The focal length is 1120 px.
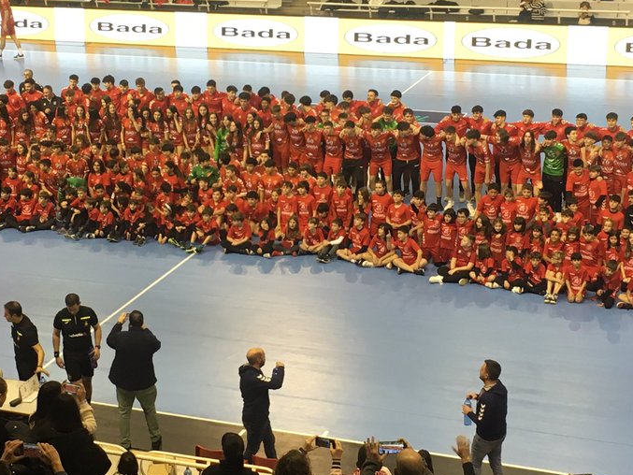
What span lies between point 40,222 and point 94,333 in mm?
7532

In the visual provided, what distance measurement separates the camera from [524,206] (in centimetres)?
1776

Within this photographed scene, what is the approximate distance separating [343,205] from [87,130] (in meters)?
5.72

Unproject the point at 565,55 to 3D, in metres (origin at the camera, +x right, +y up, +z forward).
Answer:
(6.71, 4.91, 30.58)

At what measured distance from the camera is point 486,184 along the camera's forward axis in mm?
19416

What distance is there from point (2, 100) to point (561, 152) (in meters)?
10.8

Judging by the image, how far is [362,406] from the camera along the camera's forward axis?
1431 cm

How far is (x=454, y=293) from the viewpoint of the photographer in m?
17.6

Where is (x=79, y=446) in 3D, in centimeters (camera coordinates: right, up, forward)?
(-180, -159, 848)

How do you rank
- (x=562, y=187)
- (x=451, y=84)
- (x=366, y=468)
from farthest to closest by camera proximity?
(x=451, y=84) > (x=562, y=187) > (x=366, y=468)

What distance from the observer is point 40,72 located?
3103 centimetres

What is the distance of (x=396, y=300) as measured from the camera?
17.4m

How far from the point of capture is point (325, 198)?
19.0 metres

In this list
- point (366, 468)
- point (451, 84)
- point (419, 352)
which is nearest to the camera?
point (366, 468)

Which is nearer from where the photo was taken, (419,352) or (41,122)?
(419,352)

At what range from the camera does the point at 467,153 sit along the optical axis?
65.5 ft

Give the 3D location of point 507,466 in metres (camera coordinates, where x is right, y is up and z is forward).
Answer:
(2.16, -2.59, 12.87)

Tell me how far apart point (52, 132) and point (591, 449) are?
12.4 m

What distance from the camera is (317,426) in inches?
546

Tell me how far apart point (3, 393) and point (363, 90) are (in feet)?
65.2

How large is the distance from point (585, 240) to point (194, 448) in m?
7.06

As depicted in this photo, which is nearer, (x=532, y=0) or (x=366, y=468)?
(x=366, y=468)

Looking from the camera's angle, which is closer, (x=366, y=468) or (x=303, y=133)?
(x=366, y=468)
